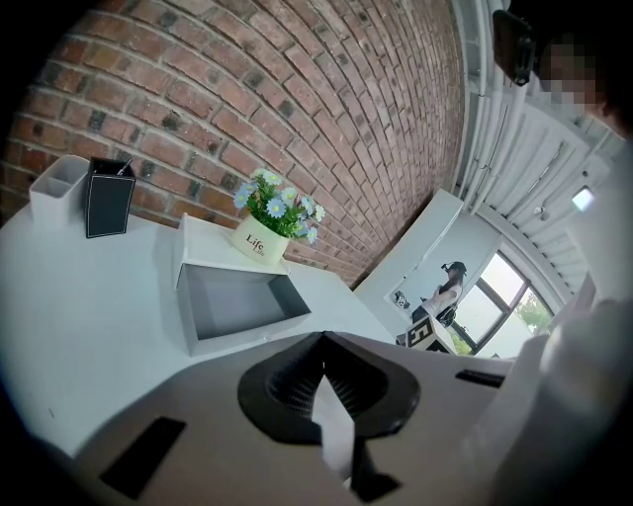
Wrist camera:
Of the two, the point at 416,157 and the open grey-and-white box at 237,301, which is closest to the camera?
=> The open grey-and-white box at 237,301
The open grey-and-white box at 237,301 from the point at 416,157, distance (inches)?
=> Around 43.7in
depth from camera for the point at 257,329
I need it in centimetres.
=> Around 19.9cm
